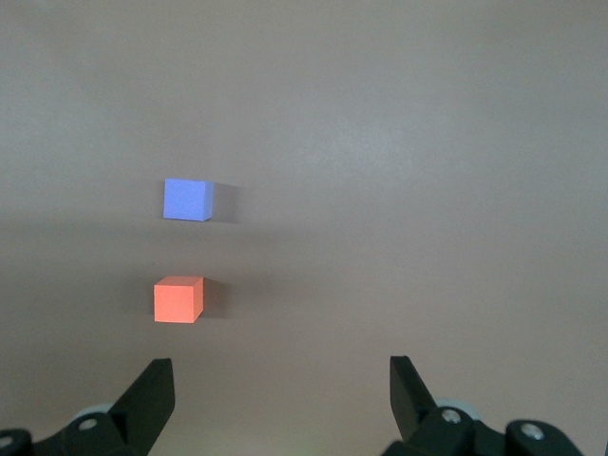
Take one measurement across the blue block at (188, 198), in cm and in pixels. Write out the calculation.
Actual span ≈ 6.0 cm
Endpoints: (186, 220), (190, 180)
Span in the image = √((190 − 186)² + (220 − 180)²) = 40 px
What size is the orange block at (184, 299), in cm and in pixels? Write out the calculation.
Actual span ≈ 7.5 cm
Endpoints: (154, 299), (202, 299)
Span in the image = 202 − 154 = 48 px
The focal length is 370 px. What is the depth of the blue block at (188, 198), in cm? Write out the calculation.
Depth = focal length × actual span / span in the image = 370 × 6.0 / 40 = 55.5 cm
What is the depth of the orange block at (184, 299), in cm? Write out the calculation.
Depth = focal length × actual span / span in the image = 370 × 7.5 / 48 = 57.8 cm
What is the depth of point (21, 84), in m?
0.58
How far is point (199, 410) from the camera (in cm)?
66.7
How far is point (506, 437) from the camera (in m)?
0.10
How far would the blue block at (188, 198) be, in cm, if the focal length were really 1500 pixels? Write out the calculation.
Depth = focal length × actual span / span in the image = 1500 × 6.0 / 40 = 225.0 cm
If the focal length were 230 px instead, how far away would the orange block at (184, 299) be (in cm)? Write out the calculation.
Depth = focal length × actual span / span in the image = 230 × 7.5 / 48 = 35.9 cm
